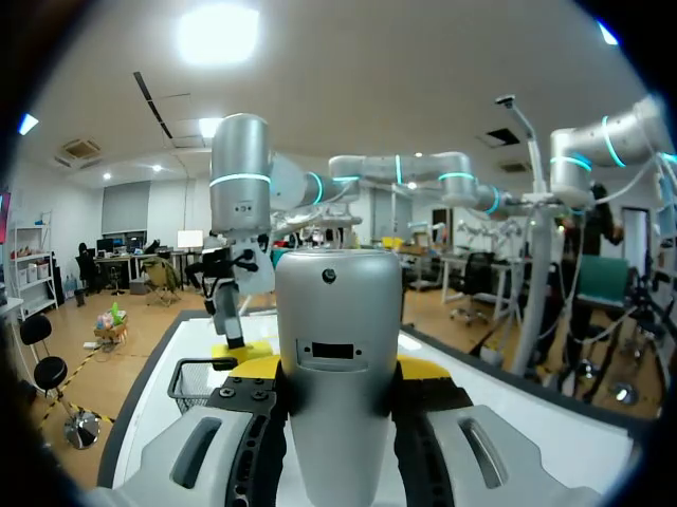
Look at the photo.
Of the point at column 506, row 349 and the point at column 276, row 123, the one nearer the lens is the point at column 506, row 349.
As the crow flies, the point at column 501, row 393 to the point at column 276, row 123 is 3.43m.
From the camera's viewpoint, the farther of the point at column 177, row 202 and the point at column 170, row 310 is the point at column 177, row 202.
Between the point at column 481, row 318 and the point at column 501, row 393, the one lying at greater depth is the point at column 481, row 318.
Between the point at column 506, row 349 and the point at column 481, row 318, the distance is 0.85m.
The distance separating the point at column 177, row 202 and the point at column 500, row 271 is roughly 6.03m.
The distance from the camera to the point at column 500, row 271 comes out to 2.34m.
